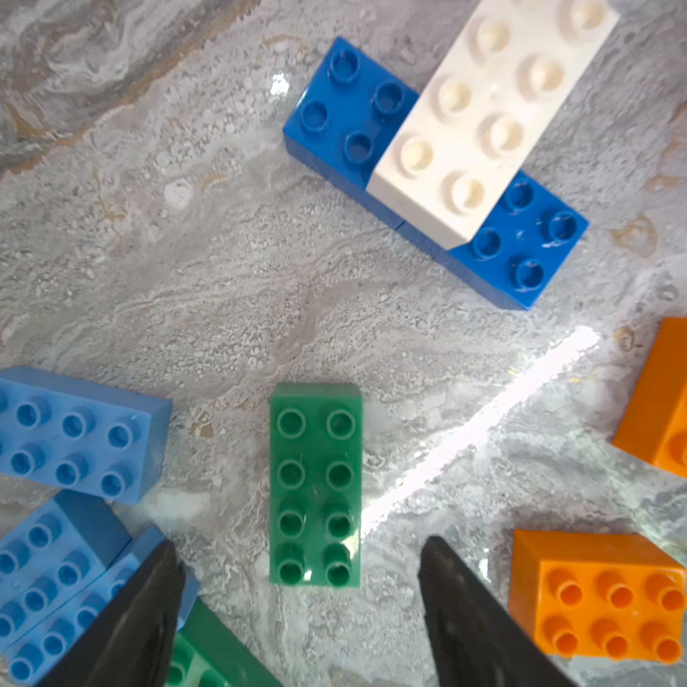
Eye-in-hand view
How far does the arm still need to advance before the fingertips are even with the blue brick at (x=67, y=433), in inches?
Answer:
Estimated 1.6 inches.
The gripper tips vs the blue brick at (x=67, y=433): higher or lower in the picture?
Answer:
The gripper tips are lower in the picture.
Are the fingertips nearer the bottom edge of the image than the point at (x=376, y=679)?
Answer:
No.
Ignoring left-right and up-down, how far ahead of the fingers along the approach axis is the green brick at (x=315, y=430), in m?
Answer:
0.040 meters or so.
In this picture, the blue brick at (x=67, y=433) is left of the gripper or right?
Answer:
Left for the blue brick at (x=67, y=433).
